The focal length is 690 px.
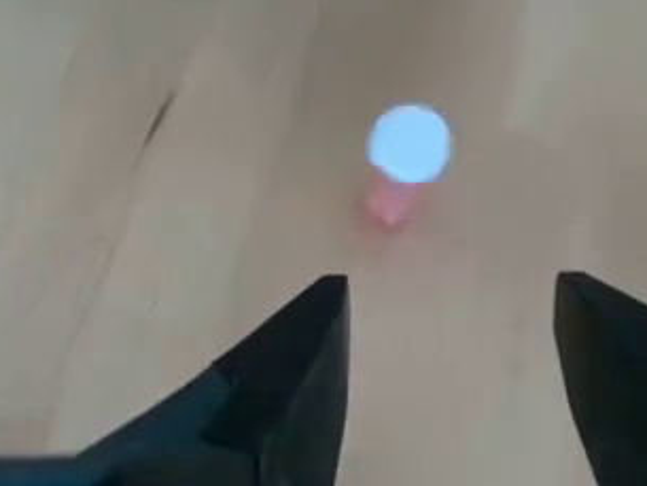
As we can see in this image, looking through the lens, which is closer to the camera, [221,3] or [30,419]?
[30,419]

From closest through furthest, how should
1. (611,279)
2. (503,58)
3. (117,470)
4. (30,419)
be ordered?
(117,470) → (30,419) → (611,279) → (503,58)

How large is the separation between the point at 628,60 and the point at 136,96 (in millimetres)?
230

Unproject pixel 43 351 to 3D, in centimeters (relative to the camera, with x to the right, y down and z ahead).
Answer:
(-10.0, 3.8, 26.2)

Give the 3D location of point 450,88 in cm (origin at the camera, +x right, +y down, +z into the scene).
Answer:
(5.9, -7.1, 30.6)

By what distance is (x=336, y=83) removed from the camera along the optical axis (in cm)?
30.3

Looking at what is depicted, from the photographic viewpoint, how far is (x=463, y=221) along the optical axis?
11.25 inches

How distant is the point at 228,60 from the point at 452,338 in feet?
0.505

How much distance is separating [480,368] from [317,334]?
0.199 m

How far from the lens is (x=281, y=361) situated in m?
0.075

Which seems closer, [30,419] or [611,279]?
[30,419]

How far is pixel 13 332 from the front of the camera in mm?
264

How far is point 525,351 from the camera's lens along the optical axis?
27.0 centimetres

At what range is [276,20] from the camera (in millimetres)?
312

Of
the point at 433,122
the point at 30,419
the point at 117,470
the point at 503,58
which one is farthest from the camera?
the point at 503,58

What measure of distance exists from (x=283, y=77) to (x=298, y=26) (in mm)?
28

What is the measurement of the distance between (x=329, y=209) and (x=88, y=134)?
104 millimetres

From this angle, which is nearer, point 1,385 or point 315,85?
point 1,385

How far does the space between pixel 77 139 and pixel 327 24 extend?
0.393ft

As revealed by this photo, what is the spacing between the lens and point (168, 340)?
26.5 centimetres

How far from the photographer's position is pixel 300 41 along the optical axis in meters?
0.309

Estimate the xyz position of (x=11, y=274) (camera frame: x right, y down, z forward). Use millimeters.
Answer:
(-115, 11, 270)

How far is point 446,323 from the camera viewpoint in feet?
0.892
